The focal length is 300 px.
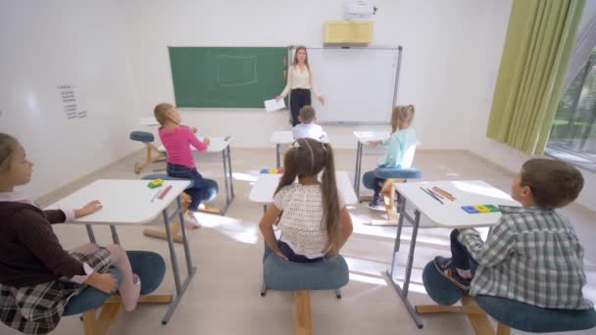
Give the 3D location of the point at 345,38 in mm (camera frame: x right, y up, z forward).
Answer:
(706, 1915, 4383)

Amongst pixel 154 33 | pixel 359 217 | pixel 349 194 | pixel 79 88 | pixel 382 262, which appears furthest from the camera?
pixel 154 33

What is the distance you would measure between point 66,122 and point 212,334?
11.0 ft

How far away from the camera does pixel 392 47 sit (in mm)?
4586

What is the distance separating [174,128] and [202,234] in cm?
96

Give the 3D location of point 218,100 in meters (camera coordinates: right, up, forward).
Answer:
(-1.34, 1.13, 4.95)

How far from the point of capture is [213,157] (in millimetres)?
3111

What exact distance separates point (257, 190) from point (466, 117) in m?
4.53

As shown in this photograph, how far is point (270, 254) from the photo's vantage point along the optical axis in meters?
1.51

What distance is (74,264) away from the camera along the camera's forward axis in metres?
1.11

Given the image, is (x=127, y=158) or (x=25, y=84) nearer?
(x=25, y=84)

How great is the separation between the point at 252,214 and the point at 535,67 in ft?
12.0

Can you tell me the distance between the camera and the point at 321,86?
4820 mm

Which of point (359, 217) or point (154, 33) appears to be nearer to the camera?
point (359, 217)

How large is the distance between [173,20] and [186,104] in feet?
4.20

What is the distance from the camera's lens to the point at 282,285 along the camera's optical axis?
1314 millimetres

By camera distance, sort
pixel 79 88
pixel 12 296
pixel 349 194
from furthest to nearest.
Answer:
pixel 79 88 → pixel 349 194 → pixel 12 296

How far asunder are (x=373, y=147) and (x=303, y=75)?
199 cm

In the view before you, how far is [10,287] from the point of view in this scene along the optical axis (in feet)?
3.70

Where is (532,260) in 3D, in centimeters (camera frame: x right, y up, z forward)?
(87, -34, 109)

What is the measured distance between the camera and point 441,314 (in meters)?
1.78

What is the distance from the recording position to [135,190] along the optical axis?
1729mm

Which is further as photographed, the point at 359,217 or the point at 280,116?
the point at 280,116
